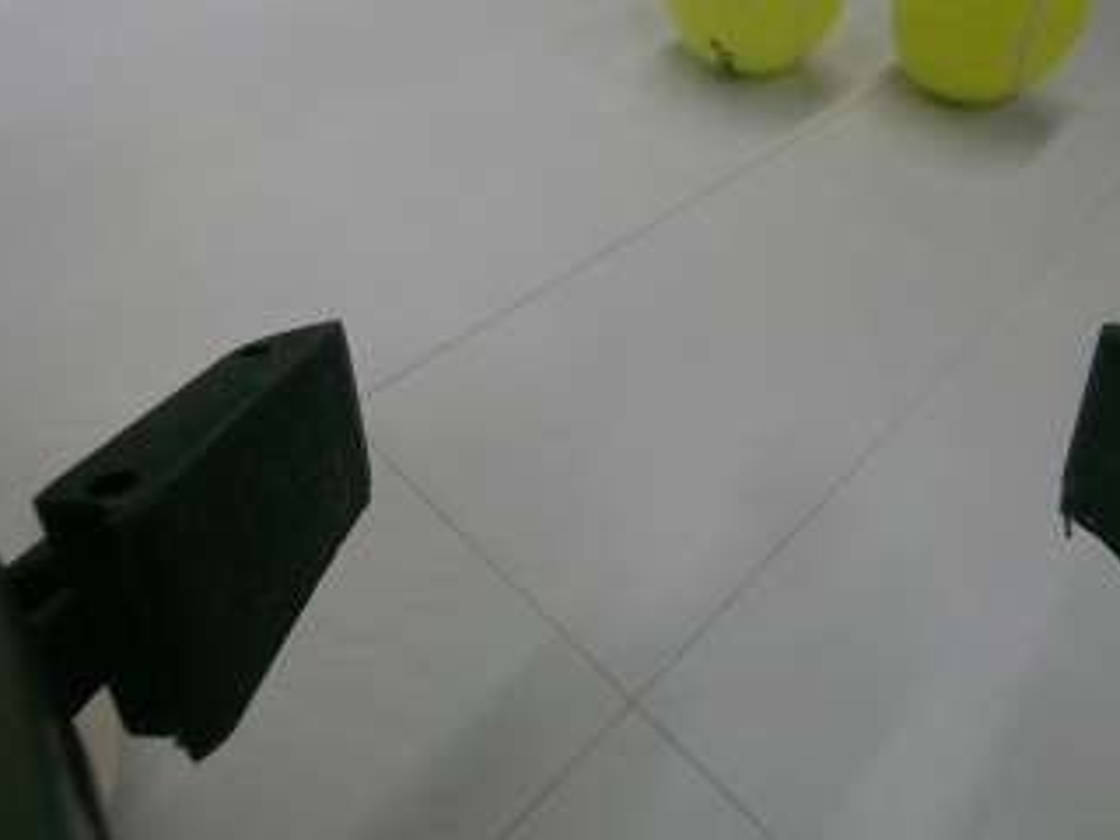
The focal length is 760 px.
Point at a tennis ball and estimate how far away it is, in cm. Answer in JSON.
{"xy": [981, 47], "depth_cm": 25.2}
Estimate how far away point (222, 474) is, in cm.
6.8
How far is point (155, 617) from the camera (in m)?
0.06
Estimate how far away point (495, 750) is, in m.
0.13
